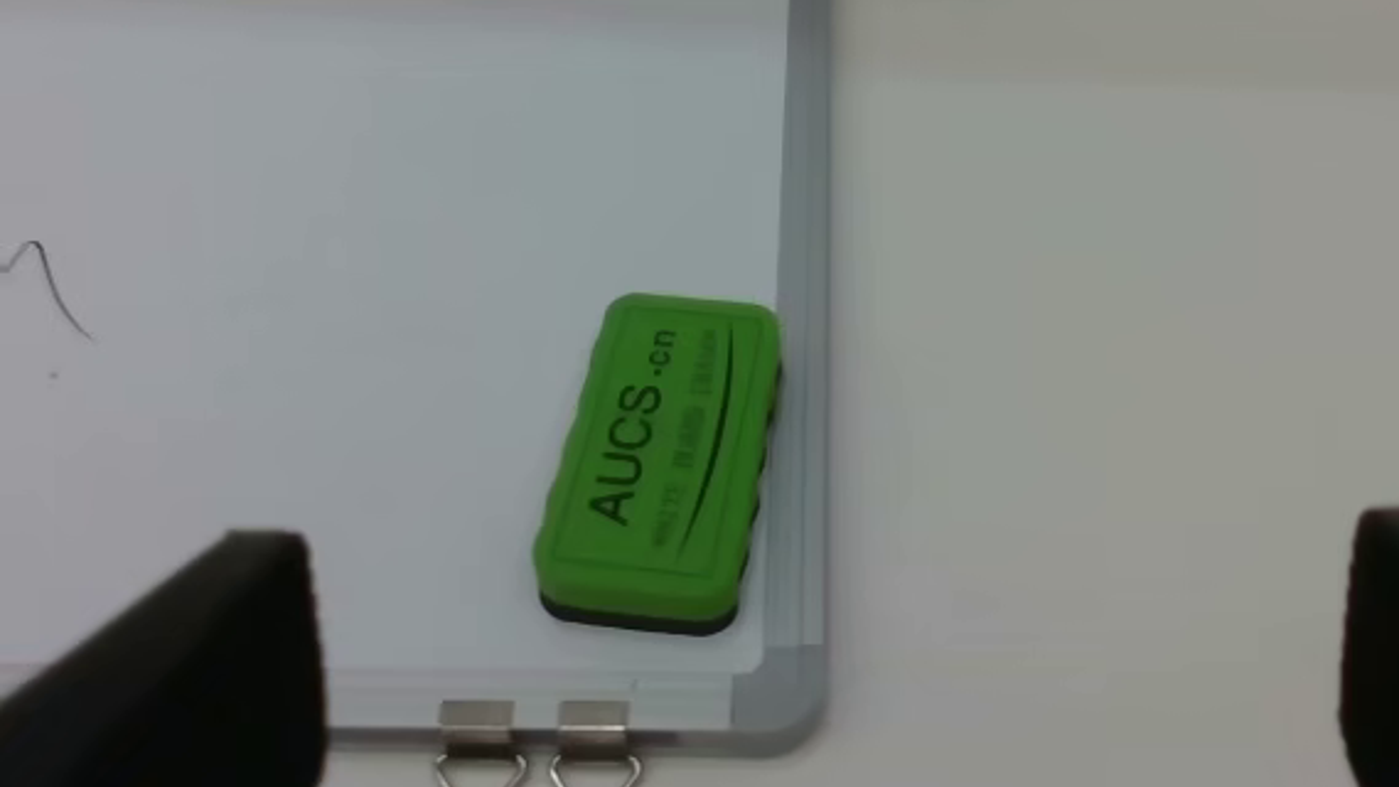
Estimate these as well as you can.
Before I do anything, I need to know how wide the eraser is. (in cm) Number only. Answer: 5.8
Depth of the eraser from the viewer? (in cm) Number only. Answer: 43.9
